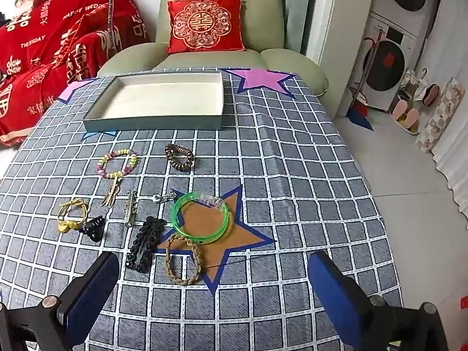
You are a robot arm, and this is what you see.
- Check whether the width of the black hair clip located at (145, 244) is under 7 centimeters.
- Yes
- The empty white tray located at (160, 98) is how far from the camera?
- 48.4 centimeters
